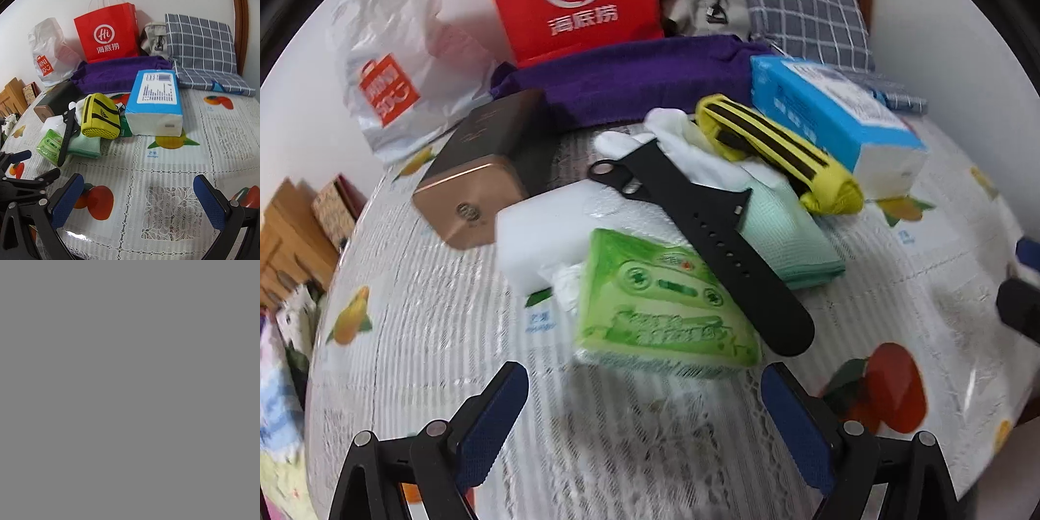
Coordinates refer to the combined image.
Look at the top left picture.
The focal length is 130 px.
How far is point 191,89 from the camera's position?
30.6cm

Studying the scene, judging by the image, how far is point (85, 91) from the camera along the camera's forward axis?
1.189 ft

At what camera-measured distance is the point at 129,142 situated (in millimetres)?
227

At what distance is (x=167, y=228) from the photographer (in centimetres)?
12.2

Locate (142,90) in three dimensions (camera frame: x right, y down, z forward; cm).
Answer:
(2.3, -7.3, 22.8)

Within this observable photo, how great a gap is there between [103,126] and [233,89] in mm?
352

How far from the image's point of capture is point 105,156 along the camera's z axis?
21.5 cm

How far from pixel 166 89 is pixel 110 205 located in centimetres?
21.1

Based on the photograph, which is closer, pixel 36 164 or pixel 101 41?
pixel 36 164

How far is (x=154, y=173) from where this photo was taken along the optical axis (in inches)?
7.09

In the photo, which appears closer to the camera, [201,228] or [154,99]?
[201,228]

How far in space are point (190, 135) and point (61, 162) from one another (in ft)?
0.735

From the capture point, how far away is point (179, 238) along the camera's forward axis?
10.8 centimetres

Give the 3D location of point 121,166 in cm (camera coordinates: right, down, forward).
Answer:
(-1.4, 5.7, 19.7)

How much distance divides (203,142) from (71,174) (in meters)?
0.240

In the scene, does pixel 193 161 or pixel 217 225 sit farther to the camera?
pixel 193 161

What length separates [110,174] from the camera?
0.629 ft
